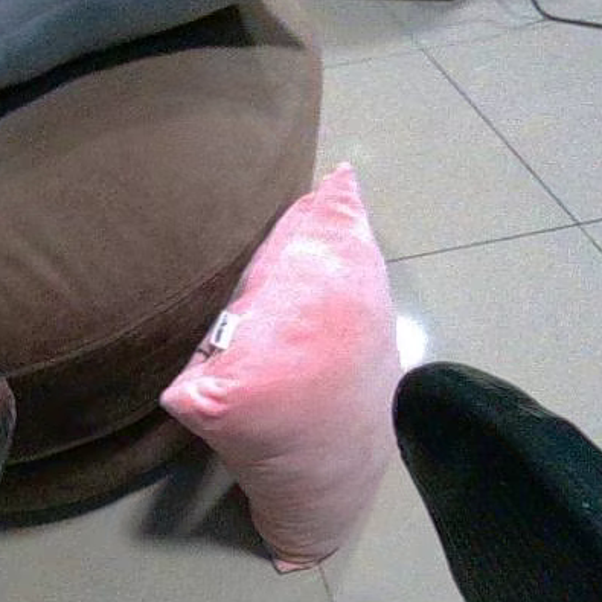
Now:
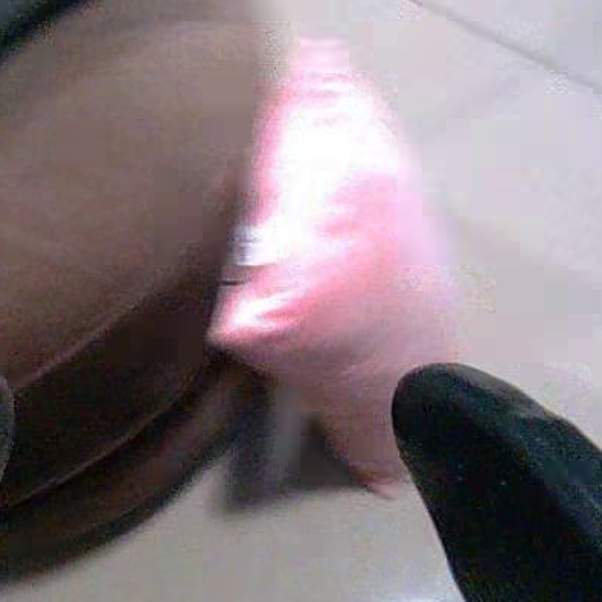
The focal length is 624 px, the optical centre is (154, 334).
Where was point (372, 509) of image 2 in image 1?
[263, 581]
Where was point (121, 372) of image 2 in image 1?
[76, 393]
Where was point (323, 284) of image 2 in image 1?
[270, 381]
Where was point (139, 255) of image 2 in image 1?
[122, 301]
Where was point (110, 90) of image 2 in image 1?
[151, 146]
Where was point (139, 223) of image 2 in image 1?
[132, 274]
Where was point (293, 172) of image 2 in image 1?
[280, 275]
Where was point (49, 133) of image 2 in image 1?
[85, 167]
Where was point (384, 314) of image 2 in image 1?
[319, 422]
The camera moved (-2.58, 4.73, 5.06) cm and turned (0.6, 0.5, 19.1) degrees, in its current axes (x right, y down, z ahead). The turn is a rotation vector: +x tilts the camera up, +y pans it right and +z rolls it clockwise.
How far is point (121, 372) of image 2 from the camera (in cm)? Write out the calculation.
Same point in image 1: (76, 393)
Lens distortion: small
Corrected for the turn = (76, 393) rotated by (-0.6, -0.5, -19.1) degrees = (95, 423)
Parallax in y = 423 - 372 = 51 px
Pixels from centre = 423 - 334 = 89 px
Depth = (focal length * move down - pixels from centre * move ahead) / parallax = (624 * 4.73 - 89 * 5.06) / 51 = (2951.52 - 450.34) / 51 = 2501.18 / 51 = 49.0 cm
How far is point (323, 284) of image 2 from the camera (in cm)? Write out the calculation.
Same point in image 1: (270, 381)
Lens distortion: small
Corrected for the turn = (270, 381) rotated by (-0.6, -0.5, -19.1) degrees = (275, 348)
Parallax in y = 348 - 284 = 64 px
Pixels from centre = 348 - 334 = 14 px
Depth = (focal length * move down - pixels from centre * move ahead) / parallax = (624 * 4.73 - 14 * 5.06) / 64 = (2951.52 - 70.84) / 64 = 2880.68 / 64 = 45.0 cm
